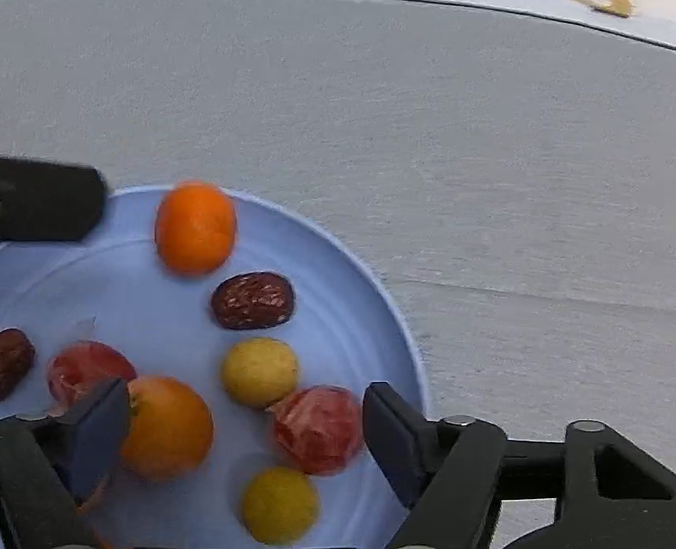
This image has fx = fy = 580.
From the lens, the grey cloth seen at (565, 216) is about 27.0 centimetres away.
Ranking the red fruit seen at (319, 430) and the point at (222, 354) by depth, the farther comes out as the point at (222, 354).
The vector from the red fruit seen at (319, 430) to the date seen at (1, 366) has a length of 12.6 centimetres.
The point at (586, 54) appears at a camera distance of 33.4 centimetres.
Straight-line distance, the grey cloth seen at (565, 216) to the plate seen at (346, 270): 12.2 centimetres.
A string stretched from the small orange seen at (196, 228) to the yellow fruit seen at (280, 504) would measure 10.8 centimetres.
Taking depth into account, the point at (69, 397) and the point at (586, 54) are 34.9 centimetres apart.
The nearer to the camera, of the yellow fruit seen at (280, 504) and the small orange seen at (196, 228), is the yellow fruit.
